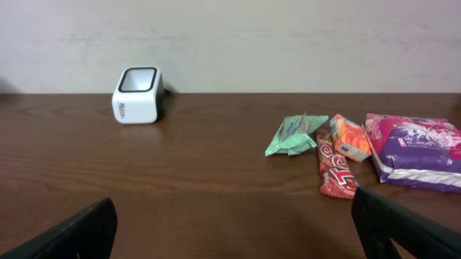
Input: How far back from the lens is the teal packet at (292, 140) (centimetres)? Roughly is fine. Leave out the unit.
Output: 37
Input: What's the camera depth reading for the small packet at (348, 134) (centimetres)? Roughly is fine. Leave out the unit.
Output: 37
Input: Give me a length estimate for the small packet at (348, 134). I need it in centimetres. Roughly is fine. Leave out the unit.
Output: 8
